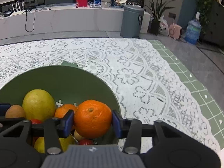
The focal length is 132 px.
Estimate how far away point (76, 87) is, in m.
0.24
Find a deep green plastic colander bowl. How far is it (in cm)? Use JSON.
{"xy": [52, 75], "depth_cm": 23.3}
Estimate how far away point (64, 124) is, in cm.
10.0
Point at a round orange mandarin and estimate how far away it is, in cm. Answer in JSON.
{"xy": [92, 118], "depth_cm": 12.0}
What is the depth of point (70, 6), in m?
1.46
